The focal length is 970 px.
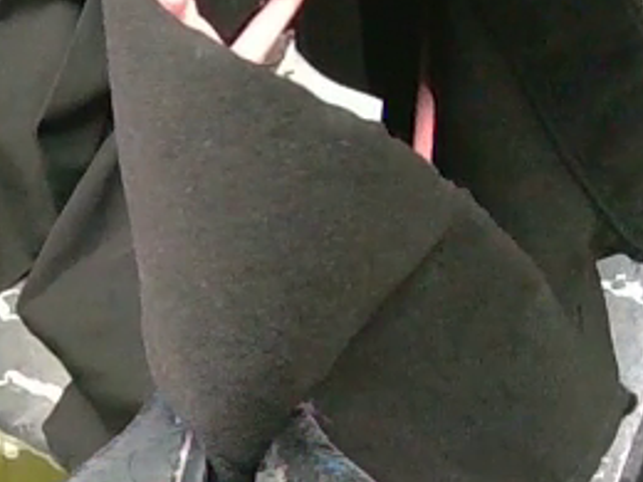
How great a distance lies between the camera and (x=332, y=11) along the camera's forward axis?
0.141 metres

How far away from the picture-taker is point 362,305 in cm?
11.1

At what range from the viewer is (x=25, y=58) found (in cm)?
49.7

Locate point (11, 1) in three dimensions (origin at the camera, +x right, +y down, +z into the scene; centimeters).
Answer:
(-16.2, -12.5, 49.6)

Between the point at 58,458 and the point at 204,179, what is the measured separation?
0.431 metres

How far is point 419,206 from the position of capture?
0.372 feet

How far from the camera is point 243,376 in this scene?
0.325ft

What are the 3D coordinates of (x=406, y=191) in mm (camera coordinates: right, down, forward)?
(9, -5, 109)

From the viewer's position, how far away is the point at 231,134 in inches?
3.50

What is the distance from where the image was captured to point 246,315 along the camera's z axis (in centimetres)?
9.6

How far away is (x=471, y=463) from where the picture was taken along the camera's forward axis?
6.39 inches

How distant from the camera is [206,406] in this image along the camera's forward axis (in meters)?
0.101

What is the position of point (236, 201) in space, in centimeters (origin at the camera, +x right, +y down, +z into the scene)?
(-0.8, -0.4, 9.2)

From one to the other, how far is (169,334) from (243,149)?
0.022m
